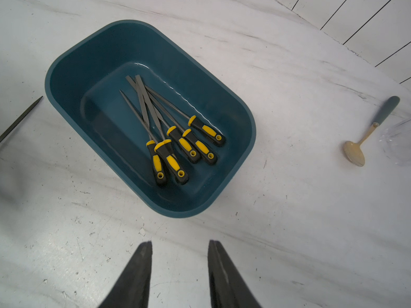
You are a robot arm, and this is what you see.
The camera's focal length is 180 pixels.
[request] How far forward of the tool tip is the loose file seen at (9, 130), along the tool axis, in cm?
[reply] I'd say 16.9 centimetres.
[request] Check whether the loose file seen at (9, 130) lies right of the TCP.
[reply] no
